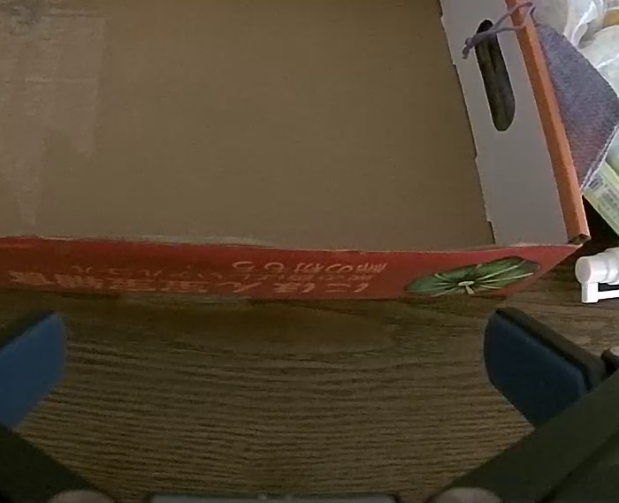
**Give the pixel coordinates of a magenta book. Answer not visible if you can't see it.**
not visible

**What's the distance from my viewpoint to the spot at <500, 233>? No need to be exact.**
0.33 m

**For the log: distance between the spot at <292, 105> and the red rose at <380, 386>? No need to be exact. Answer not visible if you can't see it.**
not visible

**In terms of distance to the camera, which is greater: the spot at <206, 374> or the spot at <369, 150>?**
The spot at <369, 150>

